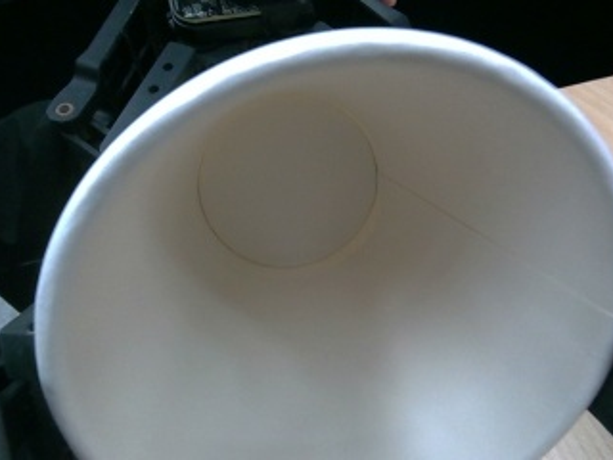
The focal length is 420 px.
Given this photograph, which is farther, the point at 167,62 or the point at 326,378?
the point at 167,62

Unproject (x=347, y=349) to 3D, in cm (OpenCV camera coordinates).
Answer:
(0.9, 2.7, 9.6)

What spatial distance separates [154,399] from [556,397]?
68mm

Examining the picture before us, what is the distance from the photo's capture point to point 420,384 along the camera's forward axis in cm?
8.6

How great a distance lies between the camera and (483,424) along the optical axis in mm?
76

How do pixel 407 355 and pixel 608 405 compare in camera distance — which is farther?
pixel 407 355

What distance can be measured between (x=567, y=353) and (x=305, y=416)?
5.0 centimetres

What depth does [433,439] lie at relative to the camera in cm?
7.9

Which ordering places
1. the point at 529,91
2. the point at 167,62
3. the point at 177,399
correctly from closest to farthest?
the point at 529,91, the point at 177,399, the point at 167,62

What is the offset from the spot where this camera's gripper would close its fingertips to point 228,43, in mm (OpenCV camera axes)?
(-35, -70, 29)

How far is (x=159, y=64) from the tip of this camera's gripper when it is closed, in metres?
0.085

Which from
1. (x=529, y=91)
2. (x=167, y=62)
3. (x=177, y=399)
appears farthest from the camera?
(x=167, y=62)

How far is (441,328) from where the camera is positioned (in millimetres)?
88

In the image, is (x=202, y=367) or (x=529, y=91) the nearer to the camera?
(x=529, y=91)

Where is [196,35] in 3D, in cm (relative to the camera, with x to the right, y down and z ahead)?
(-3.7, -6.5, 13.8)

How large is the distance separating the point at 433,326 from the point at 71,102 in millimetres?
117

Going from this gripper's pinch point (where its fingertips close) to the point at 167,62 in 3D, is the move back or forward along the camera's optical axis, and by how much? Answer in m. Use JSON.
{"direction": "forward", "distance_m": 0.022}

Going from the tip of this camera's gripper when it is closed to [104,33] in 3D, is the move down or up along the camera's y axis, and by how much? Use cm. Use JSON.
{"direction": "up", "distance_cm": 6.9}

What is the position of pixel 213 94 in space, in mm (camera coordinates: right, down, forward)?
(-11, -15, 47)

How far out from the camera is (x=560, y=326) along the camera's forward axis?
6.9 cm

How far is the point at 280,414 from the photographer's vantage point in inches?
3.32

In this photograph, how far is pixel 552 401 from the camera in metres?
0.070

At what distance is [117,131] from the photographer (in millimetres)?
121

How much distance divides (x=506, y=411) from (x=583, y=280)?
2.8 cm

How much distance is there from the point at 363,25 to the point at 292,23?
0.085 ft

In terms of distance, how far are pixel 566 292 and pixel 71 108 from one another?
0.132 meters

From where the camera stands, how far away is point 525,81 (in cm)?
5.1
